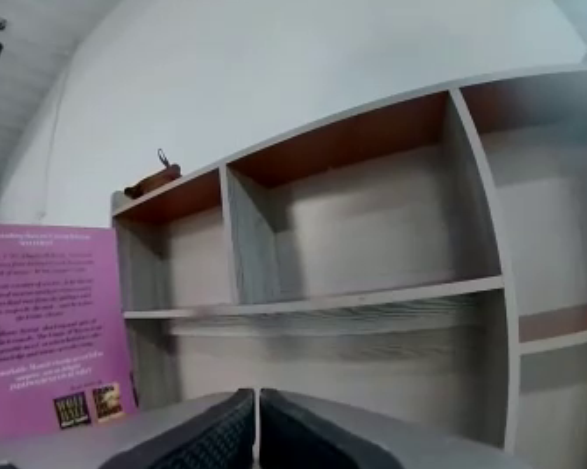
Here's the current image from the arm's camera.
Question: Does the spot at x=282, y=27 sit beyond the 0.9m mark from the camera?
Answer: no

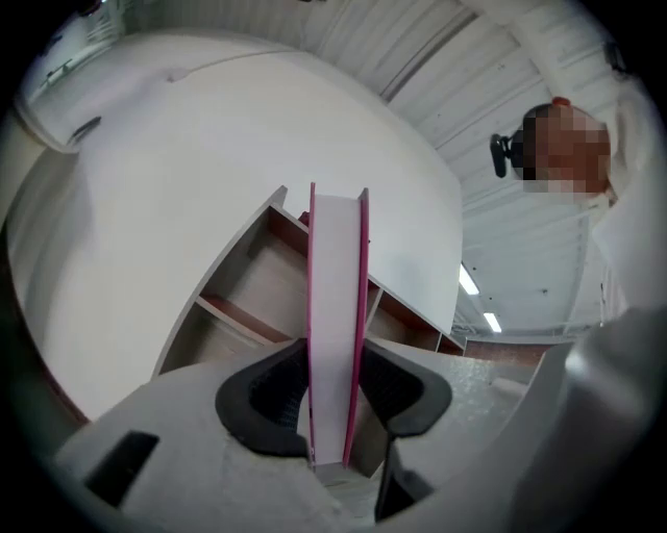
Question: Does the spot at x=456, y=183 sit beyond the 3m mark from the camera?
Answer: no

